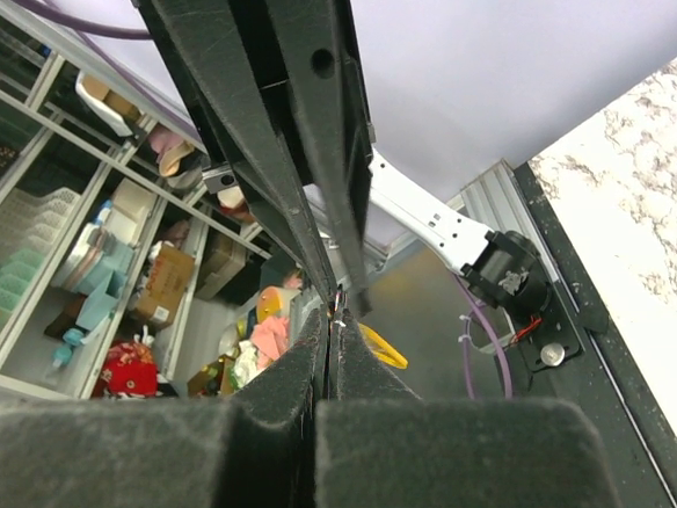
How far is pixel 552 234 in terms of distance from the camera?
651 mm

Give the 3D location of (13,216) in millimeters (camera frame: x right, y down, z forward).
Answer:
(-1515, -175, 2149)

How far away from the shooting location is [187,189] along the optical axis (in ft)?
8.265

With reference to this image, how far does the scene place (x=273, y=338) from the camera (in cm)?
211.5

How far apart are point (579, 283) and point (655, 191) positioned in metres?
0.148

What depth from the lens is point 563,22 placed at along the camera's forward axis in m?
0.636

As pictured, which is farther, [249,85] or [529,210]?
[529,210]

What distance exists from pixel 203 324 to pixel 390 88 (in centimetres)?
237.8

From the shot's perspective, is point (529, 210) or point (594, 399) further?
point (529, 210)

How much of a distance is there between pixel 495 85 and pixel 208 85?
2.176ft

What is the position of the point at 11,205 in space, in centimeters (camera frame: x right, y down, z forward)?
(-154.6, -22.7, 217.7)

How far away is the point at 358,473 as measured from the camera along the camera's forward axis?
30mm

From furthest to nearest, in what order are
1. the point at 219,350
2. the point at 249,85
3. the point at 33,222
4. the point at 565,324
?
the point at 219,350 > the point at 33,222 > the point at 565,324 > the point at 249,85

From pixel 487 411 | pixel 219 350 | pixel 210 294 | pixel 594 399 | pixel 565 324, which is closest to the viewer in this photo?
pixel 487 411

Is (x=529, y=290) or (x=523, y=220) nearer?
(x=529, y=290)

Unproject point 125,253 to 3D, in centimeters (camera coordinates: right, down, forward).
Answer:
(-103.6, -0.2, 224.1)

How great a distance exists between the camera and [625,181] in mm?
599

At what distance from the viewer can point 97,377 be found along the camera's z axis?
6.094 ft

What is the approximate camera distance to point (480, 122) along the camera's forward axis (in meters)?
0.747

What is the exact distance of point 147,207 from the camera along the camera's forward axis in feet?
8.345

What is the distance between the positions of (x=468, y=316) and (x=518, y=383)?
0.131m

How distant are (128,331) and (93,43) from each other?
1.757m

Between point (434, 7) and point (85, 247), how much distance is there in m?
1.967
